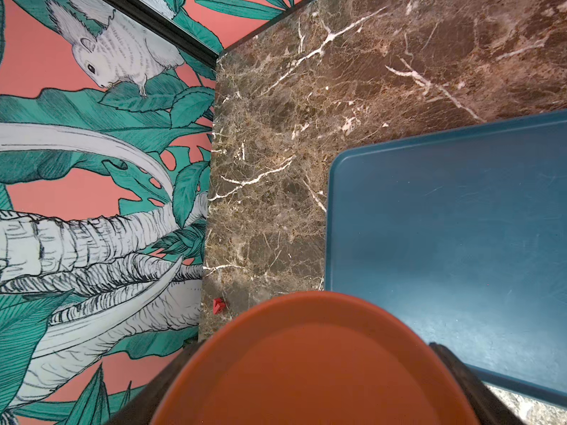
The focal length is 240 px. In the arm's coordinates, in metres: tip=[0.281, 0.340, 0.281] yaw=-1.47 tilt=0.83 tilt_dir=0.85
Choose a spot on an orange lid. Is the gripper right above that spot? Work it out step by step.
Orange lid: at (314, 358)
Going straight down, the gripper lands at: (440, 281)
Error right in the picture ≈ 0.004 m
Error up in the picture ≈ 0.002 m
Picture right, in the arm's axes = (cos(yaw), sin(yaw)) = (cos(-1.47), sin(-1.47)) = (0.101, -0.995)
Picture up, in the arm's axes = (-sin(yaw), cos(yaw)) = (0.995, 0.101)
Move = error right · picture right + error up · picture up = 0.004 · (0.101, -0.995) + 0.002 · (0.995, 0.101) = (0.002, -0.004) m
Target = tip + move = (0.281, 0.340) + (0.002, -0.004) = (0.283, 0.336) m
Length of the move = √(0.002² + (-0.004)²) = 0.004 m
Lined up (within 0.02 m)? 0.004 < 0.02, so yes
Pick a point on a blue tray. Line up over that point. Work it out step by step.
Blue tray: at (495, 226)
Going straight down, the gripper lands at: (440, 281)
Error right in the picture ≈ 0.060 m
Error up in the picture ≈ 0.062 m
Picture right, in the arm's axes = (cos(yaw), sin(yaw)) = (cos(-1.47), sin(-1.47)) = (0.101, -0.995)
Picture up, in the arm's axes = (-sin(yaw), cos(yaw)) = (0.995, 0.101)
Move = error right · picture right + error up · picture up = 0.060 · (0.101, -0.995) + 0.062 · (0.995, 0.101) = (0.068, -0.053) m
Target = tip + move = (0.281, 0.340) + (0.068, -0.053) = (0.349, 0.287) m
Length of the move = √(0.068² + (-0.053)²) = 0.086 m
Lined up to begin with (within 0.02 m)? 0.086 ≥ 0.02, so no
